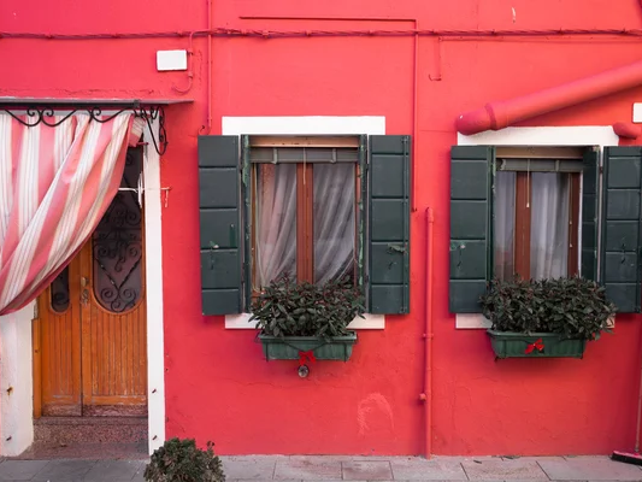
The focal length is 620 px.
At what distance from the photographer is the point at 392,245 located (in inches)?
190

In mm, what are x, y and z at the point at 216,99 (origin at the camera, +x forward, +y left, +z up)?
(4892, 828, 1119)

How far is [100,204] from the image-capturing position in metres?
4.65

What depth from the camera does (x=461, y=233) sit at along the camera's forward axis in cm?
486

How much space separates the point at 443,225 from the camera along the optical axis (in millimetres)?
4935

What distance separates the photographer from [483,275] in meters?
4.87

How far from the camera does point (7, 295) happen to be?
4.58 meters

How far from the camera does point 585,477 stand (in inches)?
181

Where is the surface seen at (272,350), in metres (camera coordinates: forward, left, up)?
(4.68, 0.36, -0.82)

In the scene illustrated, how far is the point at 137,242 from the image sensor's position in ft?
17.7

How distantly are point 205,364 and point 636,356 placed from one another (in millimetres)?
3488

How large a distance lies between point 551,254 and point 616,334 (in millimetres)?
807

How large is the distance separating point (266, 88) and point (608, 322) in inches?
130

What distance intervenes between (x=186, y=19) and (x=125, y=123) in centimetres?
98

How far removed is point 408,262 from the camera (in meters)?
4.86

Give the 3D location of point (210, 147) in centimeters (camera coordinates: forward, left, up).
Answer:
(479, 86, 72)

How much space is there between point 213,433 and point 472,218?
8.87 feet

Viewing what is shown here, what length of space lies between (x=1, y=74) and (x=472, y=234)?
393 centimetres
